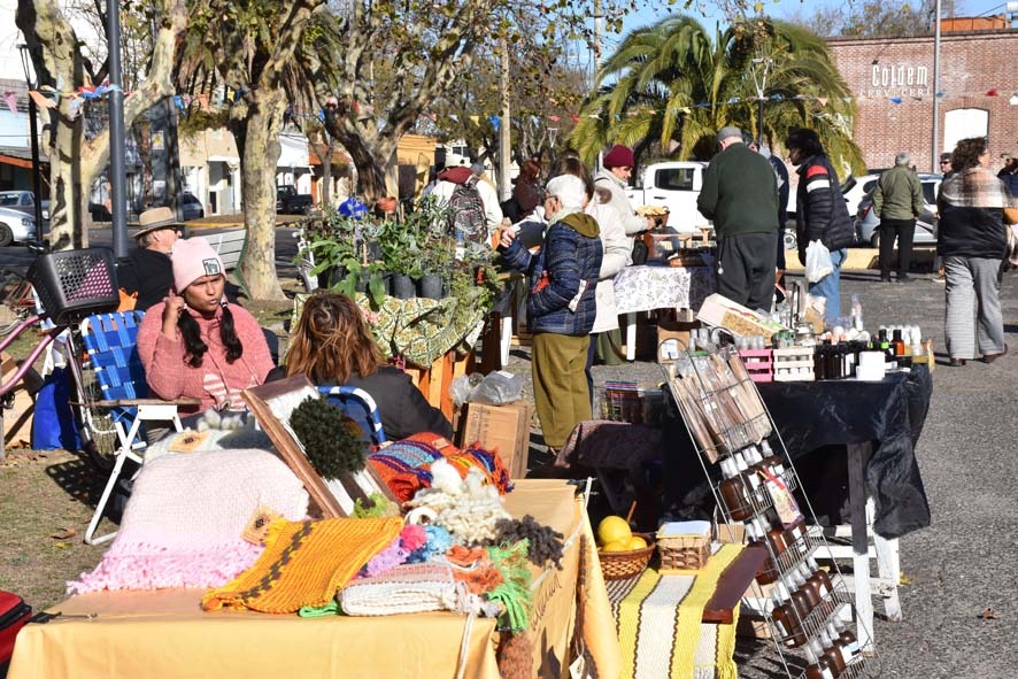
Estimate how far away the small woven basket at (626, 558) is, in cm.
469.1
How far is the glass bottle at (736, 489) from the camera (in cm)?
475.0
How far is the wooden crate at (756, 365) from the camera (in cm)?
539.5
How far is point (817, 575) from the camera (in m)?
4.77
